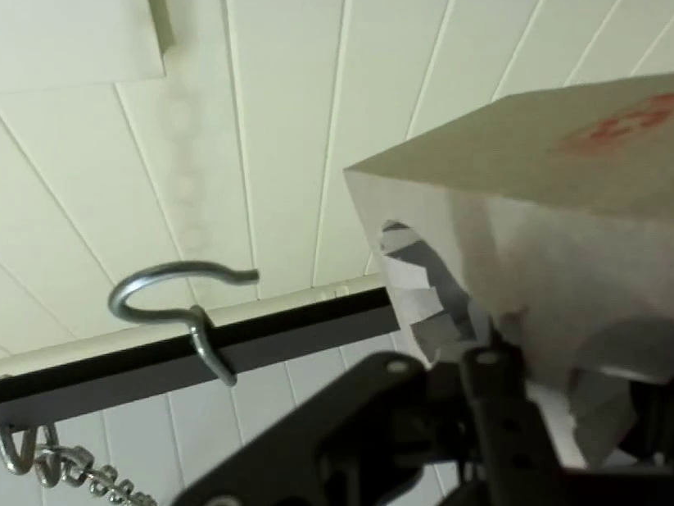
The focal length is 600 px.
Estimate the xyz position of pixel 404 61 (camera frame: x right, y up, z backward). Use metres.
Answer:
(0.058, 0.162, -0.510)

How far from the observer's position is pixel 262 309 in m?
0.89

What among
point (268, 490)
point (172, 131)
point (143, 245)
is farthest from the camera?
point (143, 245)

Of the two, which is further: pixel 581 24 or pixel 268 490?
pixel 581 24

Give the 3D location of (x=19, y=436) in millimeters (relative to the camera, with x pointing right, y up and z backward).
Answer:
(-157, -92, -316)

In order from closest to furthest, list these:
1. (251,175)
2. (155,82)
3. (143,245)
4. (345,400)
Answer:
1. (345,400)
2. (155,82)
3. (251,175)
4. (143,245)

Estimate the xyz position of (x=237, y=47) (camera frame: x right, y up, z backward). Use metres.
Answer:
(-0.072, 0.150, -0.452)

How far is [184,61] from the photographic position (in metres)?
0.45

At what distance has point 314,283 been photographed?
2.942ft

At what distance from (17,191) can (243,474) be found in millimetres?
514

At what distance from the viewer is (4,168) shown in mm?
507

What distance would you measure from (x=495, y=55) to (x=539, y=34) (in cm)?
4.2

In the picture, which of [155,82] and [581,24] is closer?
[155,82]

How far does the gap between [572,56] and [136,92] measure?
0.40 metres

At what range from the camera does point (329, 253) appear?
81.6 cm

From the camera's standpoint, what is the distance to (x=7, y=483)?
0.80 m

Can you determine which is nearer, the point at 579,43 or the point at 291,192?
the point at 579,43

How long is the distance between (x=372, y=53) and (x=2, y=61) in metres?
0.26

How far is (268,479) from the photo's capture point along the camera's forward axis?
0.09m

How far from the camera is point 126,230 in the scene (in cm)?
63.6

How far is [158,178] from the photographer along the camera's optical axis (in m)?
0.57

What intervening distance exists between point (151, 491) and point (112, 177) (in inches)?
17.67

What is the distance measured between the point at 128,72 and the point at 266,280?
1.462 feet
